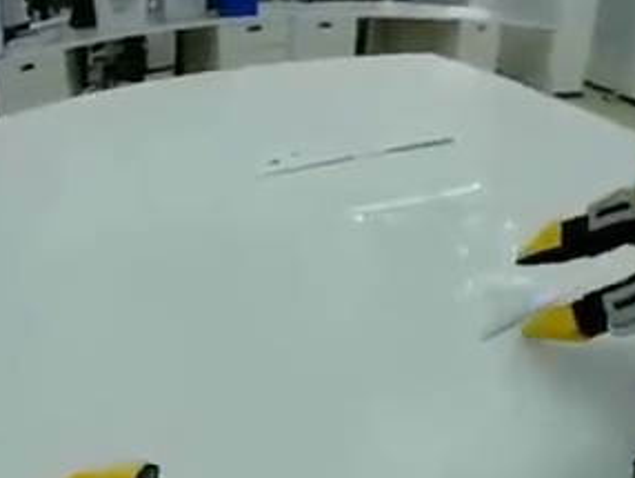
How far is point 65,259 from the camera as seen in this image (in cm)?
41.2

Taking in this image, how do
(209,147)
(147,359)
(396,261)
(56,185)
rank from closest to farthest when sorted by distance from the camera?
(147,359) < (396,261) < (56,185) < (209,147)

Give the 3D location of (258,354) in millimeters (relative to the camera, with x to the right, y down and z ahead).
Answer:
(-41, 78, 313)

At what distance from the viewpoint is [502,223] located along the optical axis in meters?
0.458

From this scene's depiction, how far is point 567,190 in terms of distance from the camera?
0.531 m

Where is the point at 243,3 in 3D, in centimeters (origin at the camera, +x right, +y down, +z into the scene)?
(-44.6, -127.7, 233.3)

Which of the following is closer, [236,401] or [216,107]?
[236,401]

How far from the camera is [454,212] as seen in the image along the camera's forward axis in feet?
1.563

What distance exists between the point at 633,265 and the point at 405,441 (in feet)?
1.024

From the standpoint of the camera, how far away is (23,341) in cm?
31.6

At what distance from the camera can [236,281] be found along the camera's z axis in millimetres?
382

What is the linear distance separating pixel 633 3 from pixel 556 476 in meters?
5.568

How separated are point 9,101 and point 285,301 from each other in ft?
7.292

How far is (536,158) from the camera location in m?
0.616

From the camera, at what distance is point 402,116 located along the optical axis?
29.85 inches

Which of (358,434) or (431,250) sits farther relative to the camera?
(431,250)

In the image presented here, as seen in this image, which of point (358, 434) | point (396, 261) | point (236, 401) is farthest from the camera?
point (396, 261)

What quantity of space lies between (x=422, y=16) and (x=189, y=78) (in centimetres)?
244.7

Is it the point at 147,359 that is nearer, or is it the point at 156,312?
the point at 147,359

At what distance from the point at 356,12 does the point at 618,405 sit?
110.97 inches

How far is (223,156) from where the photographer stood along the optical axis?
0.608 meters

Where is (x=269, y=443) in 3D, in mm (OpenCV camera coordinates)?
(-30, 116, 252)

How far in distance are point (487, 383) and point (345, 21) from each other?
2.671 m
